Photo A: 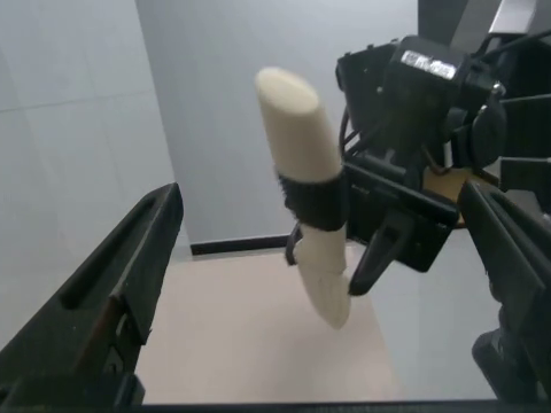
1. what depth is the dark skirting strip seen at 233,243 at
The distance between the lens and the dark skirting strip seen at 233,243 is 80.2 in.
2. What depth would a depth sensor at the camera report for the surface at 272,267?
In camera coordinates, the surface at 272,267 has a depth of 32.5 in.
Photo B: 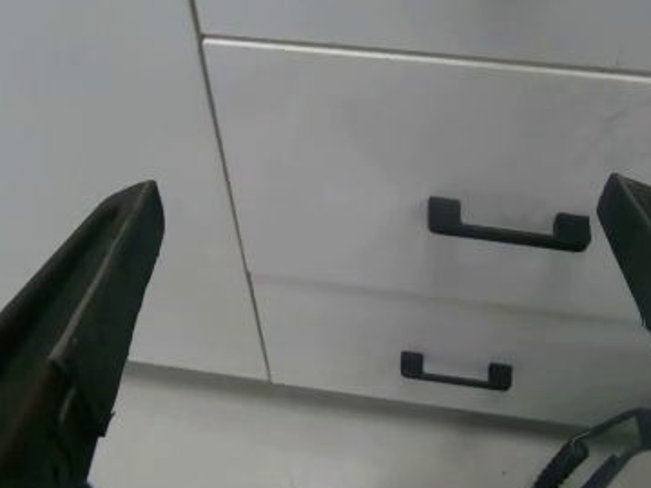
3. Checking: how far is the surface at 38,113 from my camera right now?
From the lens, the surface at 38,113 is about 14.2 in away.
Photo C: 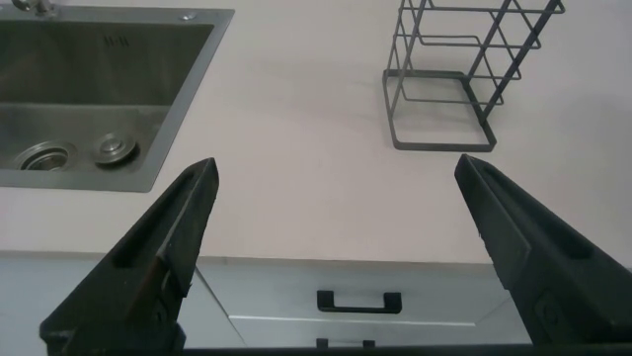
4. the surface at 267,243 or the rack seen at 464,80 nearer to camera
Measured from the camera, the closer of the surface at 267,243 and the rack seen at 464,80 is the surface at 267,243.
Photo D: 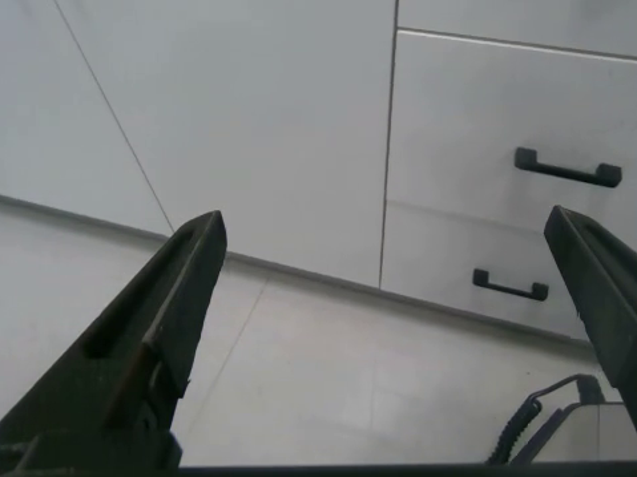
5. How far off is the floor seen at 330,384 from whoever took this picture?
The floor seen at 330,384 is at a depth of 27.9 in.
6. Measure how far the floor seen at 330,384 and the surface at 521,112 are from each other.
Between the floor seen at 330,384 and the surface at 521,112, the distance is 20.0 in.
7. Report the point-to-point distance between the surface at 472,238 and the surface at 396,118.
The distance of the surface at 472,238 from the surface at 396,118 is about 7.9 in.
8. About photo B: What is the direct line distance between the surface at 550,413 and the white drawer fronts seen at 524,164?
Taking depth into account, the surface at 550,413 and the white drawer fronts seen at 524,164 are 15.0 in apart.
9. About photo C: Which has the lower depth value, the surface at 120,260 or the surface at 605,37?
Of the surface at 120,260 and the surface at 605,37, the shallower in depth is the surface at 120,260.
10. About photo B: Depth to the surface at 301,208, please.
The range from the camera to the surface at 301,208 is 15.8 in.
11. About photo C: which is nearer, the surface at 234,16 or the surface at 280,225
Comparing how far the surface at 234,16 and the surface at 280,225 are from the camera, the nearer is the surface at 280,225.
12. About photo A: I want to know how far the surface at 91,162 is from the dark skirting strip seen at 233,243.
Measured point to point, the surface at 91,162 and the dark skirting strip seen at 233,243 are 47.4 in apart.
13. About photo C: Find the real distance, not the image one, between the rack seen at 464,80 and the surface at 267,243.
The Euclidean distance from the rack seen at 464,80 to the surface at 267,243 measures 13.0 in.
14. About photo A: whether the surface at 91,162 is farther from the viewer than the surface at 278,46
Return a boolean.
False
